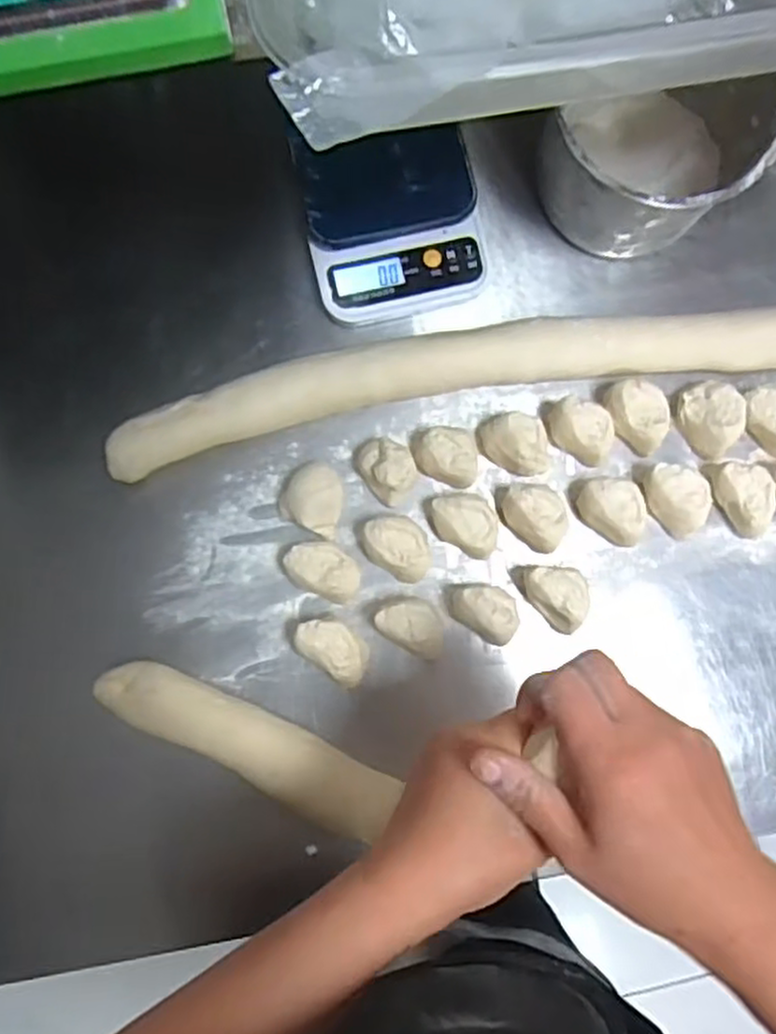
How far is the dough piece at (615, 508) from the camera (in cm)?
55.1
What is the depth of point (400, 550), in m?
0.526
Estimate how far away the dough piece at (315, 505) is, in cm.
53.9
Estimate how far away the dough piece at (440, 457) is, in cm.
54.9
